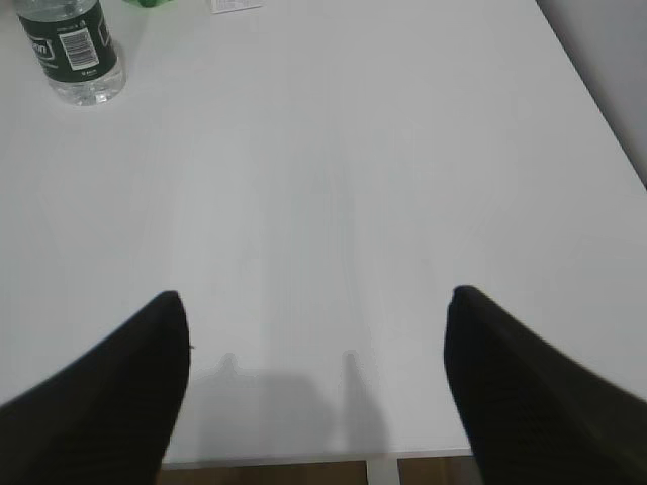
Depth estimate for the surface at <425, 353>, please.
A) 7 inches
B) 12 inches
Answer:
B)
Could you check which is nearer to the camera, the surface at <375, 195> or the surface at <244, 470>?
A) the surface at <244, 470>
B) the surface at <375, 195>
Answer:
A)
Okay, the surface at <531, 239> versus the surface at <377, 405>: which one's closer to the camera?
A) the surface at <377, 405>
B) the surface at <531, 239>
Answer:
A)
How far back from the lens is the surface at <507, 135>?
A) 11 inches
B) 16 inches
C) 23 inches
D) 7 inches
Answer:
B)
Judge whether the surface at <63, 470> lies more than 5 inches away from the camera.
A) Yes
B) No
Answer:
B)
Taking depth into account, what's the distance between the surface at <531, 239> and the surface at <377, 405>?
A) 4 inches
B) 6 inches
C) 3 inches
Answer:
B)
